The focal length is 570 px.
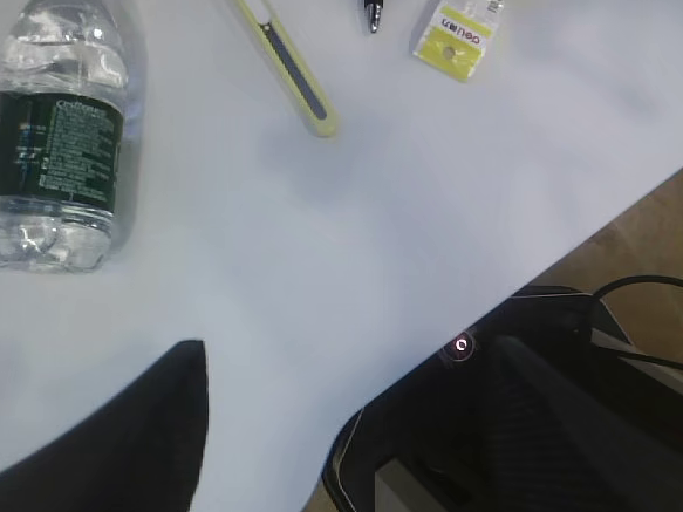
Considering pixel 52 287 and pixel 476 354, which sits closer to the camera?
pixel 52 287

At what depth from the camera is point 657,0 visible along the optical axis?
0.371 m

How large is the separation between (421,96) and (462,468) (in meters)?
0.536

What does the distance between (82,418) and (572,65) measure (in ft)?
1.152

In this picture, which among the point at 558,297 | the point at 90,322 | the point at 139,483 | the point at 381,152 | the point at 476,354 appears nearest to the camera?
the point at 139,483

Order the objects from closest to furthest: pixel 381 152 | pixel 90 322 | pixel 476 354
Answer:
1. pixel 90 322
2. pixel 381 152
3. pixel 476 354

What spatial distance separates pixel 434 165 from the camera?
13.52 inches

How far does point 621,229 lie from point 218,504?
1065mm

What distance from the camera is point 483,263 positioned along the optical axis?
33.8 cm

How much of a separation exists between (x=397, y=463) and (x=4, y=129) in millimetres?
741

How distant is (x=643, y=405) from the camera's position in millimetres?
613

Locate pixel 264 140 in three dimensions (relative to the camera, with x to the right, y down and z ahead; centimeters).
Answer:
(-4.6, -6.8, 33.6)

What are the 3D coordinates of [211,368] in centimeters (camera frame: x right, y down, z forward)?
(-7.1, 6.1, 31.7)

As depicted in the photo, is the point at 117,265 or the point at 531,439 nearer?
the point at 531,439

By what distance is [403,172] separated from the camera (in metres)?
0.341

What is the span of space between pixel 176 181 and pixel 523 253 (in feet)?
0.676

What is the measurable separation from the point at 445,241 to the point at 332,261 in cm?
6.8

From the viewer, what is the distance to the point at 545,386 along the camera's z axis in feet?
0.319

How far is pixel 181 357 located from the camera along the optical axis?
10.7 centimetres

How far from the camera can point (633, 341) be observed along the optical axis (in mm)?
1150

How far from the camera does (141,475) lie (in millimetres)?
87

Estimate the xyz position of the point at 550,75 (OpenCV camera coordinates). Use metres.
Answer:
(0.130, -0.113, 0.358)

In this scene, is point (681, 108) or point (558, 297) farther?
point (558, 297)
